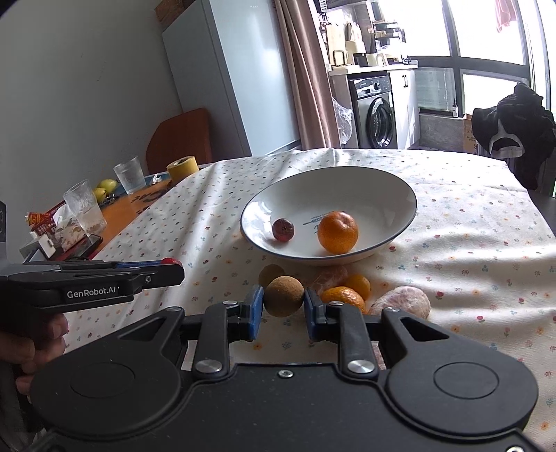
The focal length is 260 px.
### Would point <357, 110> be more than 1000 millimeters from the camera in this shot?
Yes.

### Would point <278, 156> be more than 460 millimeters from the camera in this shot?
Yes.

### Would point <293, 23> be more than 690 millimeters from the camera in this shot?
Yes.

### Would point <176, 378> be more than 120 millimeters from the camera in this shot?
No.

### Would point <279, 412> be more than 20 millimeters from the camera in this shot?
Yes.

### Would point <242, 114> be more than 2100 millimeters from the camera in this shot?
No.

